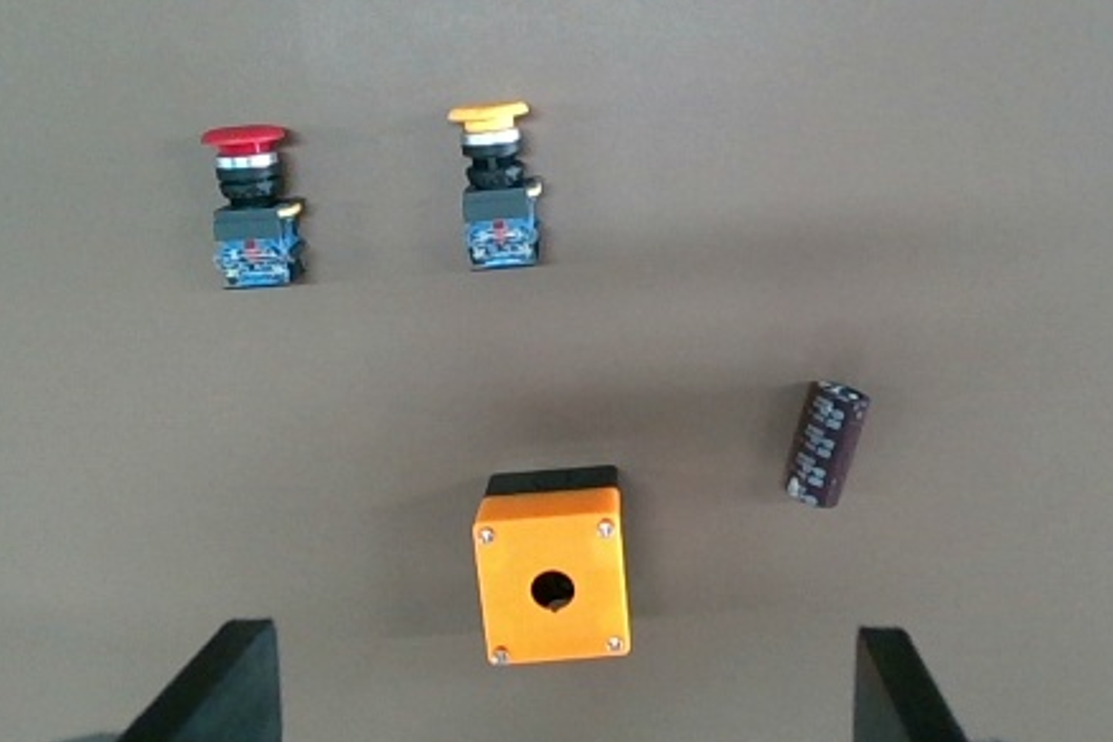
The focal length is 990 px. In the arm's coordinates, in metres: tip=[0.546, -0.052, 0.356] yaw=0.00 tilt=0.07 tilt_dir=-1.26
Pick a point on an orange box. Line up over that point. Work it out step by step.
Orange box: pixel (547, 532)
Spot straight below the gripper: (600, 286)
Error right in the image ≈ -0.028 m
Error up in the image ≈ -0.112 m
Image right, in the arm's axes = (cos(yaw), sin(yaw)) = (cos(0.00), sin(0.00)) = (1.000, 0.000)
Image up, in the arm's axes = (-sin(yaw), cos(yaw)) = (0.000, 1.000)
Move = error right * image right + error up * image up = -0.028 * (1.000, 0.000) + (-0.112) * (0.000, 1.000) = (-0.028, -0.112) m
Goal = tip + move = (0.546, -0.052) + (-0.028, -0.112) = (0.518, -0.164) m
Distance to move = sqrt((-0.028)^2 + (-0.112)^2) = 0.115 m
Already lined up (within 0.02 m)? 0.115 >= 0.02, so no
